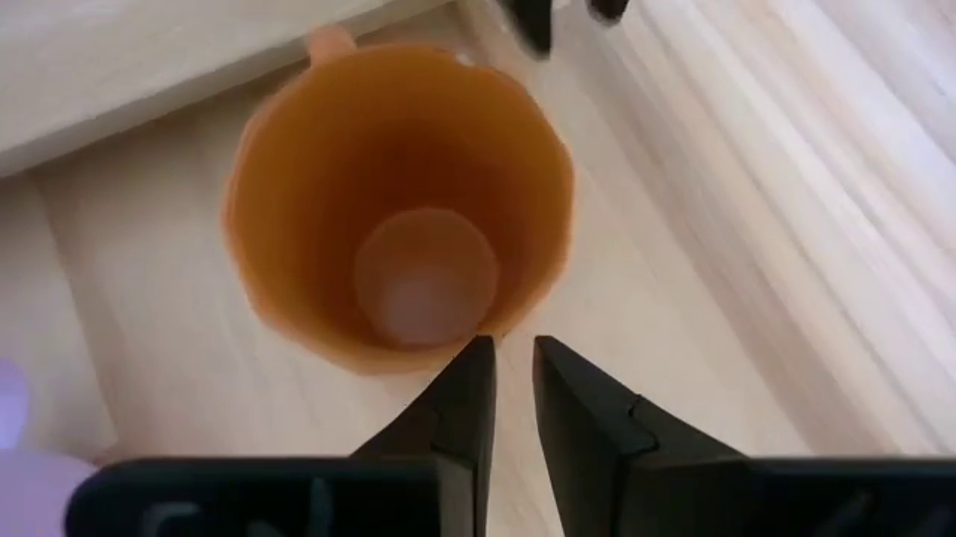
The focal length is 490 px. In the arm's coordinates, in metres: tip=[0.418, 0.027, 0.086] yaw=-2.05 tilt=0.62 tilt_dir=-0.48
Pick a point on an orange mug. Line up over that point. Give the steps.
Orange mug: at (396, 215)
Spot straight below the gripper: (499, 378)
Gap right in the picture ≈ -0.045 m
Gap up in the picture ≈ 0.070 m
Picture right, in the arm's axes = (cos(yaw), sin(yaw)) = (cos(-2.05), sin(-2.05)) = (-0.461, -0.887)
Picture up, in the arm's axes = (-sin(yaw), cos(yaw)) = (0.887, -0.461)
Move = gap right × picture right + gap up × picture up = -0.045 × (-0.461, -0.887) + 0.070 × (0.887, -0.461) = (0.083, 0.008) m
Target = tip + move = (0.418, 0.027) + (0.083, 0.008) = (0.501, 0.035) m
Length of the move = √(0.083² + 0.008²) = 0.083 m
Lined up to begin with (within 0.02 m)? 0.083 ≥ 0.02, so no
